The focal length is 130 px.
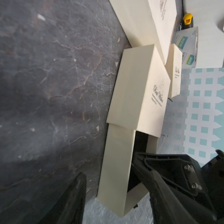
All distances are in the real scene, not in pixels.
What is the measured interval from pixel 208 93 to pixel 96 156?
73.8cm

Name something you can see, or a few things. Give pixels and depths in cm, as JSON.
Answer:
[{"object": "jewelry box", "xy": [137, 91], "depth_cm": 12.1}]

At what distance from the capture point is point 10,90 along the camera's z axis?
0.066 metres

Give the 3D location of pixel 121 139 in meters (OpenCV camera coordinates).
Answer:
(0.010, 0.025, 0.122)

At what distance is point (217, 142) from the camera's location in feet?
1.987

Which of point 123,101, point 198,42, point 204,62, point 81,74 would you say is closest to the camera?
point 81,74

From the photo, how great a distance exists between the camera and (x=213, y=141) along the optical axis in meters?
0.614

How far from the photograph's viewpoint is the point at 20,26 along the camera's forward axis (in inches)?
2.62

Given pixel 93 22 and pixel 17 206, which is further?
pixel 93 22

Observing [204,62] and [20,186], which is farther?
[204,62]

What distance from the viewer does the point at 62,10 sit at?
0.083 metres

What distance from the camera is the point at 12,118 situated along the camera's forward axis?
68 mm

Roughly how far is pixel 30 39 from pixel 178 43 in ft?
1.205

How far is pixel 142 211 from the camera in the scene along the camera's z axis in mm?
239

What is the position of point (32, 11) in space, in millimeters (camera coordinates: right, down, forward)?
(-44, -52, 70)

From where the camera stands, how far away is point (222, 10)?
323 millimetres

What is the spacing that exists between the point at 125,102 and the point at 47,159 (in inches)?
3.09

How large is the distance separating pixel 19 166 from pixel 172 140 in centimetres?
42.9
